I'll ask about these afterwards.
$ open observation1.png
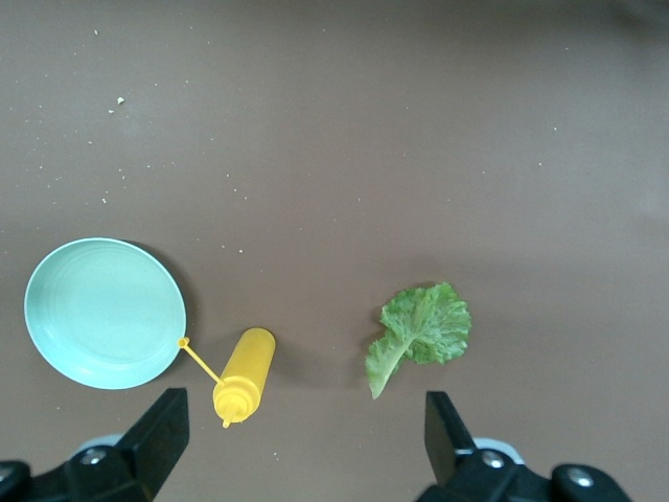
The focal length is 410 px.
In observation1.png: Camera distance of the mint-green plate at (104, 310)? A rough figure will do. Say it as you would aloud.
fifty-two centimetres
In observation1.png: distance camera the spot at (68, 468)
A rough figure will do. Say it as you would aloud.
ten centimetres
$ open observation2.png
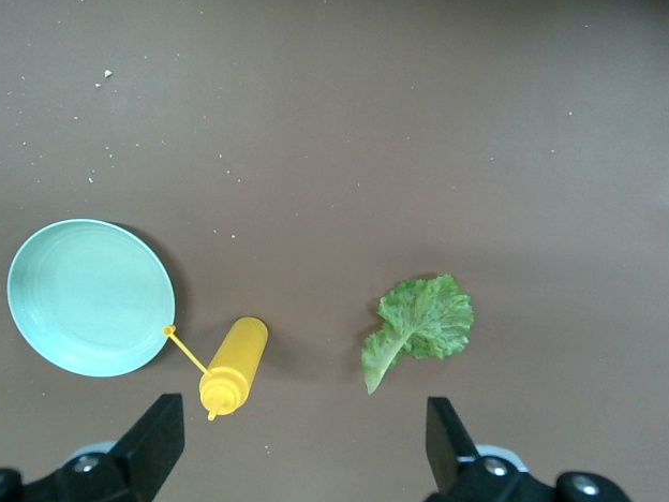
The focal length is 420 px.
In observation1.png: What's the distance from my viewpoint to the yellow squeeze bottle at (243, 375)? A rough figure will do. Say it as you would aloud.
forty-one centimetres
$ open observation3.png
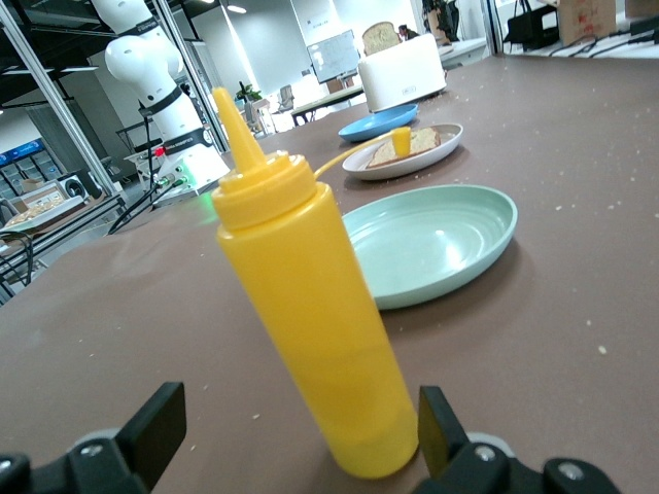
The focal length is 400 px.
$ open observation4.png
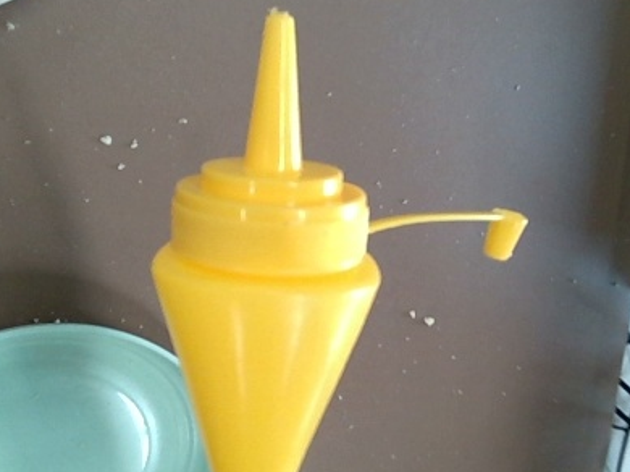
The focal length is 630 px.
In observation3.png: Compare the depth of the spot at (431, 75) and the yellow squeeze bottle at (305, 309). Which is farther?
the spot at (431, 75)
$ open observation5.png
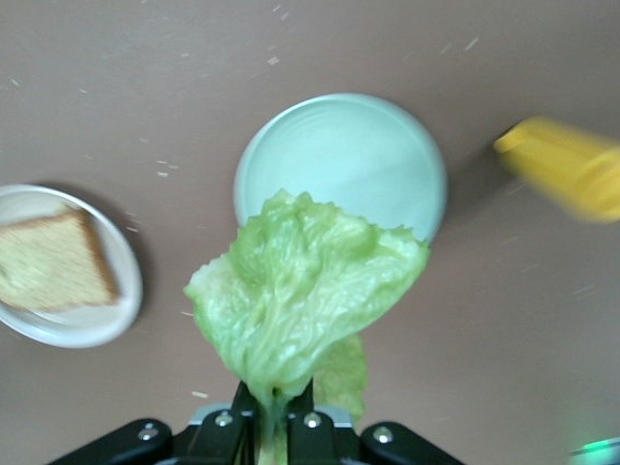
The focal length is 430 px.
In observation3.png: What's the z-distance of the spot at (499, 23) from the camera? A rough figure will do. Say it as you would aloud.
one hundred forty-nine centimetres
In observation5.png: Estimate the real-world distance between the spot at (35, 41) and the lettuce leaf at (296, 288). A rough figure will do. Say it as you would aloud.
forty-two centimetres
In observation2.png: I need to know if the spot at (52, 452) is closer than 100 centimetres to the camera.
yes
